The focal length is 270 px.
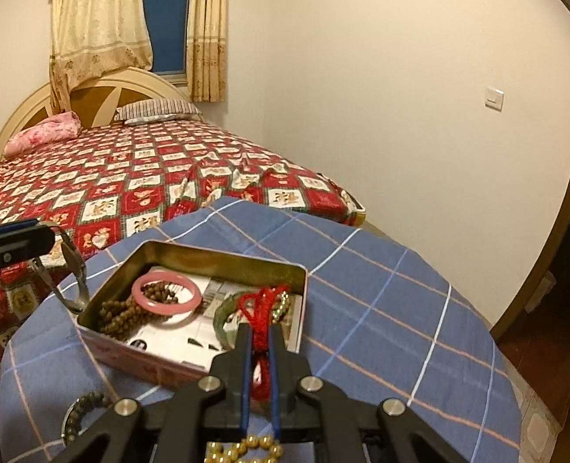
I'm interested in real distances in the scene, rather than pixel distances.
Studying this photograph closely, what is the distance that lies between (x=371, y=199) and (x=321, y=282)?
1.403 metres

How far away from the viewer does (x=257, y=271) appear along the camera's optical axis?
0.997ft

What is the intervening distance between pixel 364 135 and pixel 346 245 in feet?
4.469

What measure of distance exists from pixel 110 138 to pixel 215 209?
4.015ft

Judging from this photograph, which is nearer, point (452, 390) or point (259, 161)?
point (452, 390)

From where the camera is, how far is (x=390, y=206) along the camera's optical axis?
4.964 feet

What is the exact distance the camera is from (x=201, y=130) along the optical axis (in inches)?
51.38

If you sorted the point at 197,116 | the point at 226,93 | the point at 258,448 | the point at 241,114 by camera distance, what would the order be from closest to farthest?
the point at 258,448 → the point at 197,116 → the point at 226,93 → the point at 241,114

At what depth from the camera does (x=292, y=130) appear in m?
2.180

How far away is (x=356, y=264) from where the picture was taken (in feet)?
1.256

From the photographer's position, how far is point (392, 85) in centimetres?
127.6

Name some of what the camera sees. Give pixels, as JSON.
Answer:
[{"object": "red cord", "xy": [261, 316]}]

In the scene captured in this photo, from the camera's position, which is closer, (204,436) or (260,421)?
(204,436)

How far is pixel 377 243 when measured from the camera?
0.437 metres

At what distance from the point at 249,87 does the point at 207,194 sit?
219.7 cm

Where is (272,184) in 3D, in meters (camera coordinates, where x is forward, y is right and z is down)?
(0.608, -0.027, -0.107)

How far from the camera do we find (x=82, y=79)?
4.487 ft

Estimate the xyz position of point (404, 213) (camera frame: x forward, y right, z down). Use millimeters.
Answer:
(1431, 685, -114)
